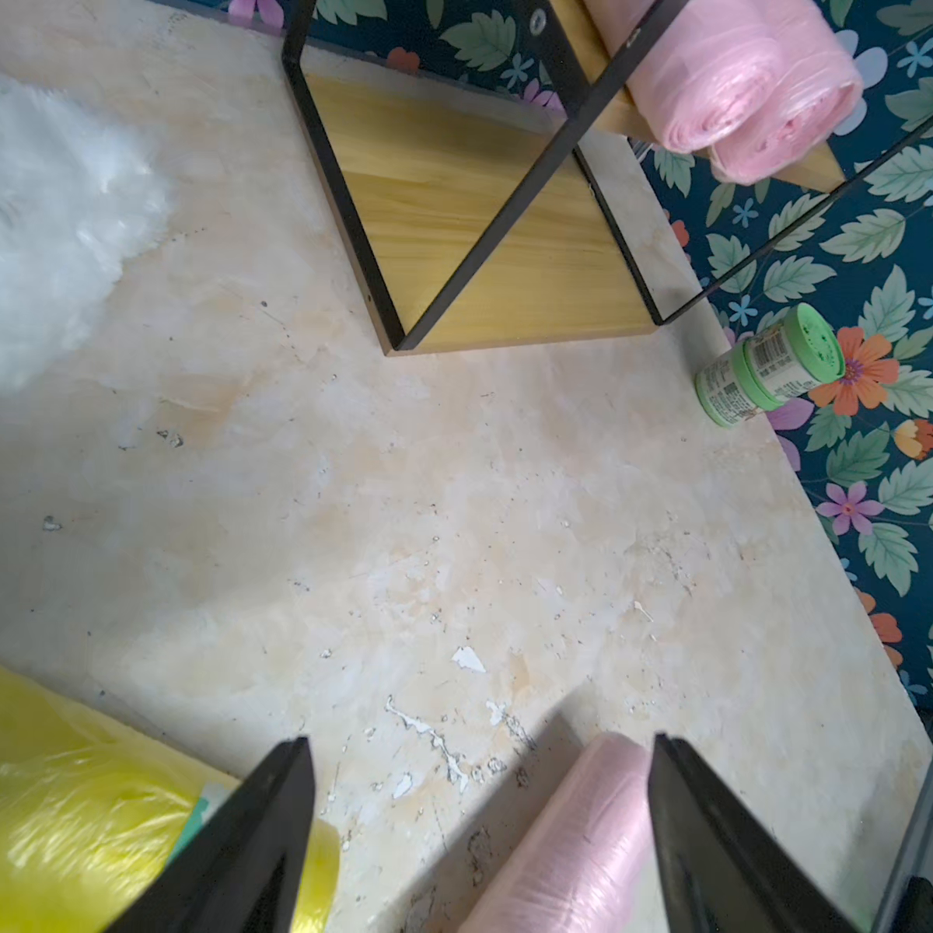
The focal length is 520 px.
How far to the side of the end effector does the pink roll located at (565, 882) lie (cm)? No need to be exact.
3 right

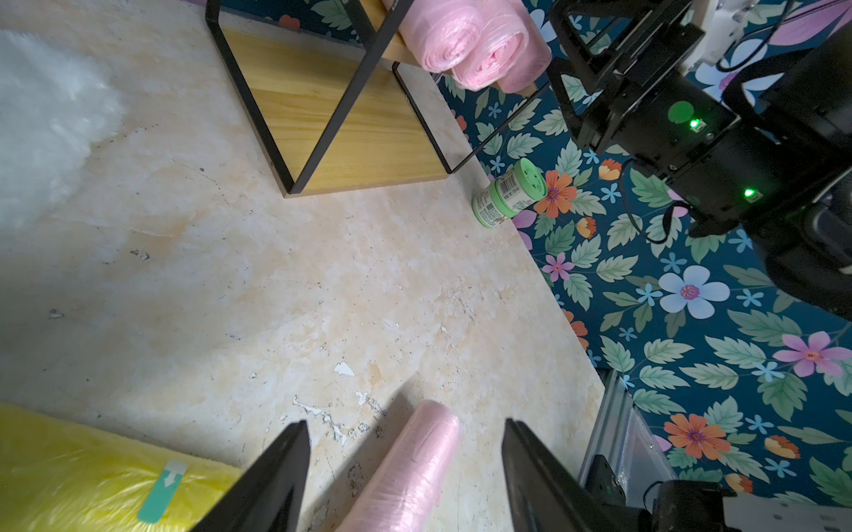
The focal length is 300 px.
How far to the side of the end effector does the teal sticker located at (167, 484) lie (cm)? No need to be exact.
13 left

